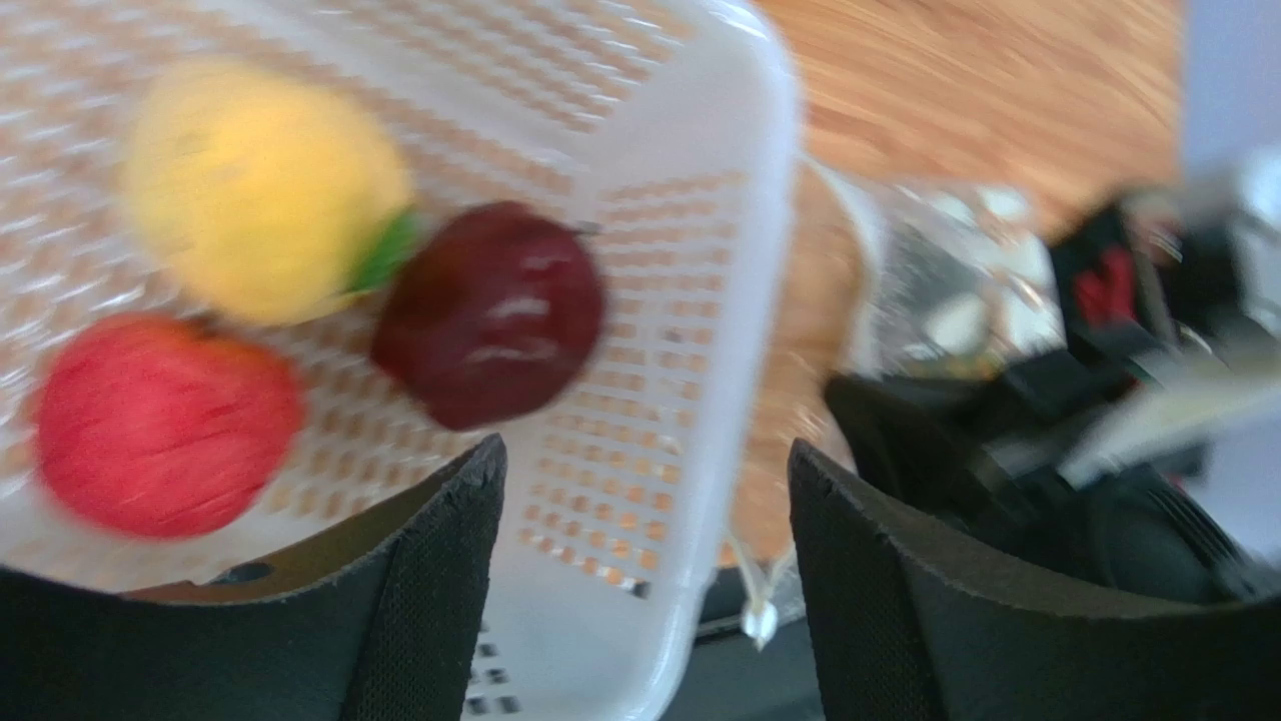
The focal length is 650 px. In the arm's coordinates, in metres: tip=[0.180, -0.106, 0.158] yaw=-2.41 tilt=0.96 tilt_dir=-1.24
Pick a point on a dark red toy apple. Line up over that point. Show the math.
Dark red toy apple: pixel (488, 314)
Going straight down, the gripper lands at: (508, 411)
Error right in the picture ~ -0.011 m
Error up in the picture ~ 0.034 m
Picture right, in the arm's axes = (cos(yaw), sin(yaw)) = (cos(-2.41), sin(-2.41)) = (-0.744, -0.668)
Picture up, in the arm's axes = (-sin(yaw), cos(yaw)) = (0.668, -0.744)
Move = error right * picture right + error up * picture up = -0.011 * (-0.744, -0.668) + 0.034 * (0.668, -0.744) = (0.031, -0.018) m
Target = tip + move = (0.180, -0.106) + (0.031, -0.018) = (0.211, -0.124) m
Length of the move = sqrt(0.031**2 + (-0.018)**2) = 0.036 m
Lined up before moving (within 0.02 m)? 0.036 >= 0.02, so no
